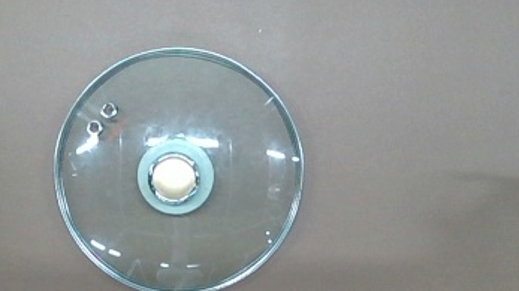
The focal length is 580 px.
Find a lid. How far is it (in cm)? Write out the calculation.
Position in the image: (180, 158)
Edge pixels: (56, 171), (302, 171)
Size in the image = 302 - 56 = 246 px
Actual size: about 23.9 cm
Distance from the camera = focal length * actual size / size in the image = 580 * 23.9 / 246 = 56.3 cm
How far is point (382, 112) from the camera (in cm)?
55.2
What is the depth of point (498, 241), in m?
0.565
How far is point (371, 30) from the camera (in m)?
0.542
